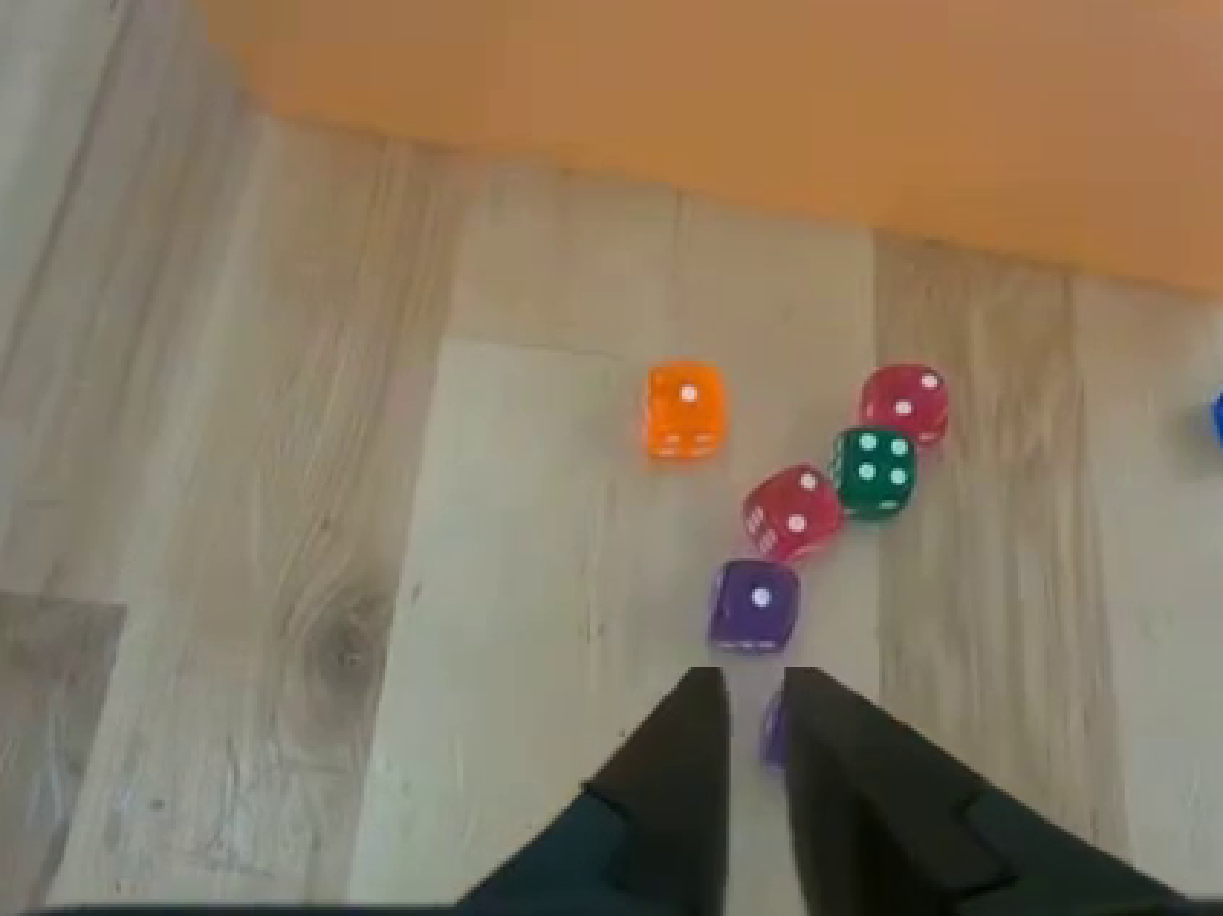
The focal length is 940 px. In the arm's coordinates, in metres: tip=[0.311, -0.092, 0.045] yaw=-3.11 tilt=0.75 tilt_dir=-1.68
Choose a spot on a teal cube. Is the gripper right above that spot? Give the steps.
Teal cube: pixel (874, 455)
Going straight down, the gripper lands at: (695, 764)
Error right in the image ≈ 0.031 m
Error up in the image ≈ 0.053 m
Image right, in the arm's axes = (cos(yaw), sin(yaw)) = (cos(-3.11), sin(-3.11)) = (-1.000, -0.032)
Image up, in the arm's axes = (-sin(yaw), cos(yaw)) = (0.032, -1.000)
Move = error right * image right + error up * image up = 0.031 * (-1.000, -0.032) + 0.053 * (0.032, -1.000) = (-0.029, -0.054) m
New position = tip + move = (0.311, -0.092) + (-0.029, -0.054) = (0.282, -0.146) m
Length of the move = sqrt((-0.029)^2 + (-0.054)^2) = 0.061 m
Lined up (within 0.02 m)? 0.061 >= 0.02, so no
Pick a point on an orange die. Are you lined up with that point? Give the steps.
Orange die: pixel (686, 405)
Going straight down, the gripper lands at: (695, 764)
Error right in the image ≈ -0.004 m
Error up in the image ≈ 0.061 m
Image right, in the arm's axes = (cos(yaw), sin(yaw)) = (cos(-3.11), sin(-3.11)) = (-1.000, -0.032)
Image up, in the arm's axes = (-sin(yaw), cos(yaw)) = (0.032, -1.000)
Move = error right * image right + error up * image up = -0.004 * (-1.000, -0.032) + 0.061 * (0.032, -1.000) = (0.006, -0.061) m
New position = tip + move = (0.311, -0.092) + (0.006, -0.061) = (0.317, -0.153) m
Length of the move = sqrt(0.006^2 + (-0.061)^2) = 0.061 m
Lined up (within 0.02 m)? 0.061 >= 0.02, so no
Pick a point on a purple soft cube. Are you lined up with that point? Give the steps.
Purple soft cube: pixel (758, 585)
Going straight down, the gripper lands at: (695, 764)
Error right in the image ≈ 0.009 m
Error up in the image ≈ 0.028 m
Image right, in the arm's axes = (cos(yaw), sin(yaw)) = (cos(-3.11), sin(-3.11)) = (-1.000, -0.032)
Image up, in the arm's axes = (-sin(yaw), cos(yaw)) = (0.032, -1.000)
Move = error right * image right + error up * image up = 0.009 * (-1.000, -0.032) + 0.028 * (0.032, -1.000) = (-0.008, -0.028) m
New position = tip + move = (0.311, -0.092) + (-0.008, -0.028) = (0.303, -0.120) m
Length of the move = sqrt((-0.008)^2 + (-0.028)^2) = 0.029 m
Lined up (within 0.02 m)? 0.029 >= 0.02, so no
